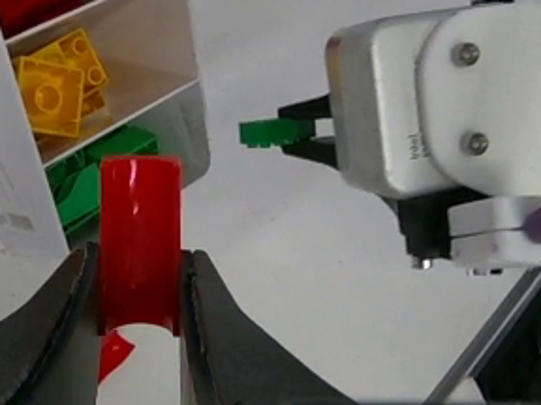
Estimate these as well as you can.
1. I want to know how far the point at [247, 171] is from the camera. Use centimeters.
The point at [247, 171] sits about 47.9 centimeters away.
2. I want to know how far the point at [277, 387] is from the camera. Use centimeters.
The point at [277, 387] sits about 8.2 centimeters away.
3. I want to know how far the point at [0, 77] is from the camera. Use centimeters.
The point at [0, 77] sits about 26.9 centimeters away.
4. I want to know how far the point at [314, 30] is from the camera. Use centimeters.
The point at [314, 30] sits about 52.7 centimeters away.
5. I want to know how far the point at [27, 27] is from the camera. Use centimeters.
The point at [27, 27] sits about 29.5 centimeters away.
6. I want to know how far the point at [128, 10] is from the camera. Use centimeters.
The point at [128, 10] sits about 35.3 centimeters away.
